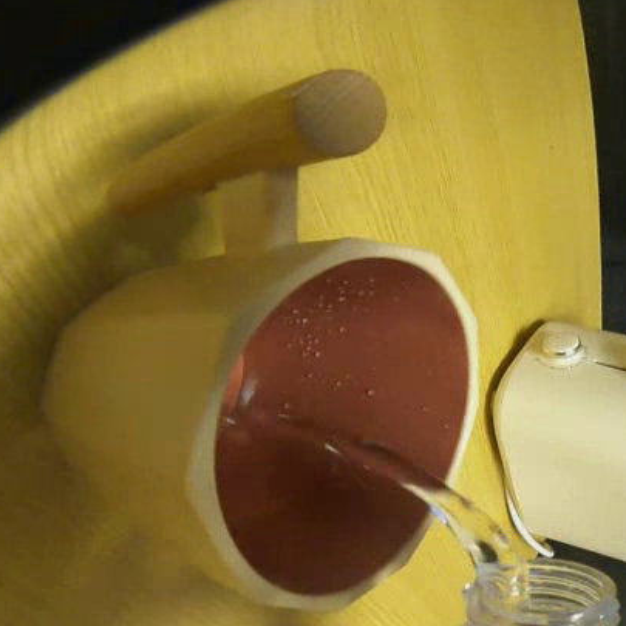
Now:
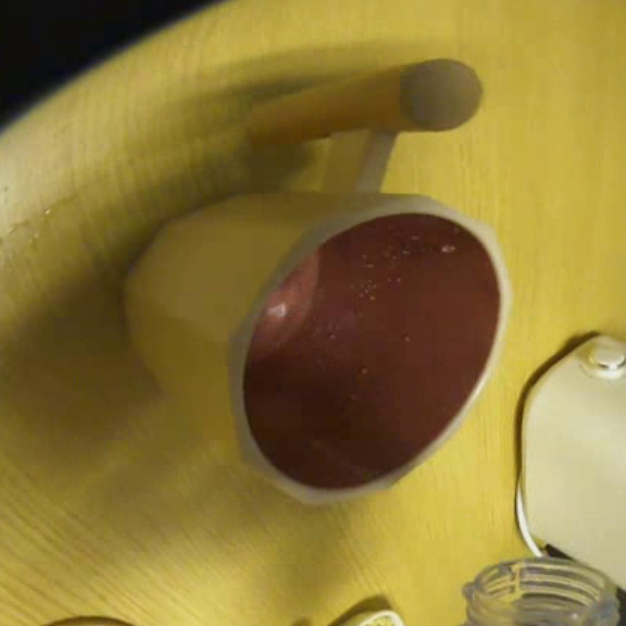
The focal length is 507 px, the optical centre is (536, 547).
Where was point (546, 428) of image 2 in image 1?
[521, 431]
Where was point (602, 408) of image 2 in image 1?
[571, 397]
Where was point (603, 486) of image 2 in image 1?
[594, 473]
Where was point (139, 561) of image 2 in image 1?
out of view
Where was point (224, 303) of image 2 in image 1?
[163, 434]
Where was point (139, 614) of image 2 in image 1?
out of view
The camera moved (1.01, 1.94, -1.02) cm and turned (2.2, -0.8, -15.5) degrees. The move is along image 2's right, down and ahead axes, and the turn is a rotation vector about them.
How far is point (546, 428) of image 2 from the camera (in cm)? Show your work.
Match in image 1: (521, 431)
Lens distortion: too large to triangulate
Estimated depth ≈ 37.4 cm
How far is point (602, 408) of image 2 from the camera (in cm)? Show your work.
Match in image 1: (571, 397)
Lens distortion: too large to triangulate
Estimated depth ≈ 35.5 cm
